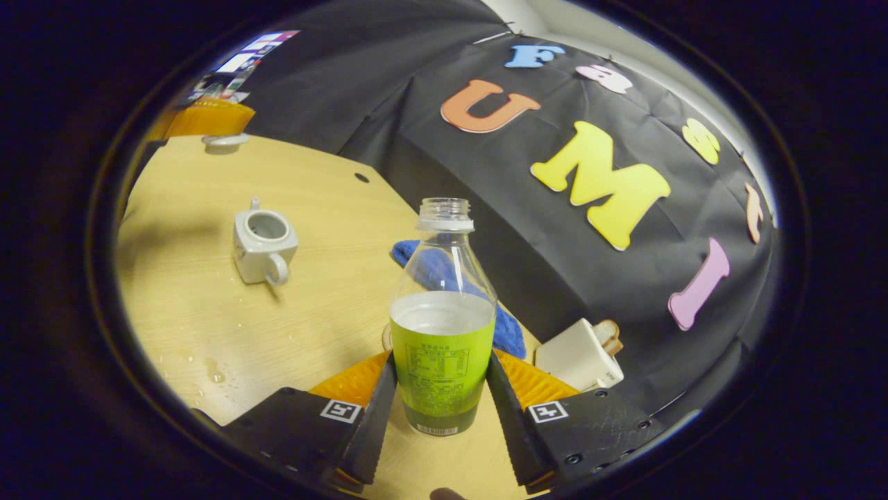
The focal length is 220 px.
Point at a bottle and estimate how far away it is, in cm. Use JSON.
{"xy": [442, 311], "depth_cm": 9.7}
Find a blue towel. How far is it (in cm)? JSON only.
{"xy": [436, 266], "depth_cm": 10.4}
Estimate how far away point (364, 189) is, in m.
0.594
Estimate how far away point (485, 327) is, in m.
0.100
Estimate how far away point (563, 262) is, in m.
0.511
